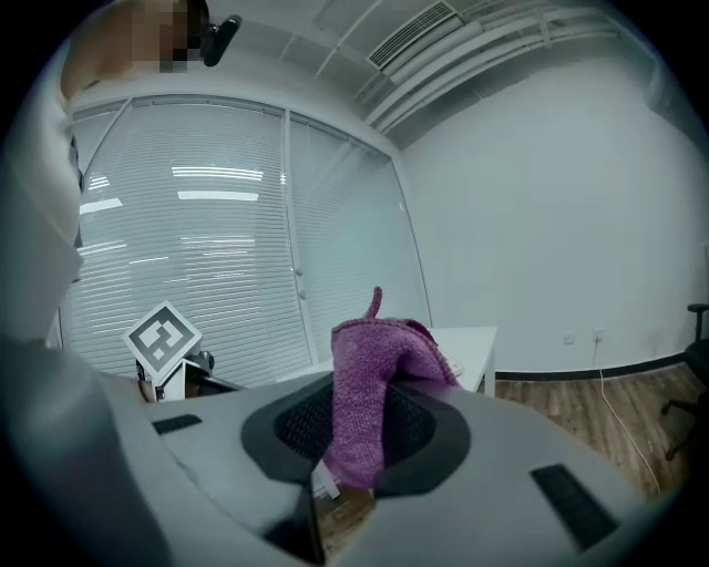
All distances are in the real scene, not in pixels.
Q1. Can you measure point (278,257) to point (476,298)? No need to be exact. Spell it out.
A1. One hundred forty-five centimetres.

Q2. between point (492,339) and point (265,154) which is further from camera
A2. Point (265,154).

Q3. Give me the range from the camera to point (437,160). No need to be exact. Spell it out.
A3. One hundred thirty-one centimetres.

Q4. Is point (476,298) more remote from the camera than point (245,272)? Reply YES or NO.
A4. YES.

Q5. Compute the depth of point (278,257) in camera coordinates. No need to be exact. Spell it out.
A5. Seventy-one centimetres.

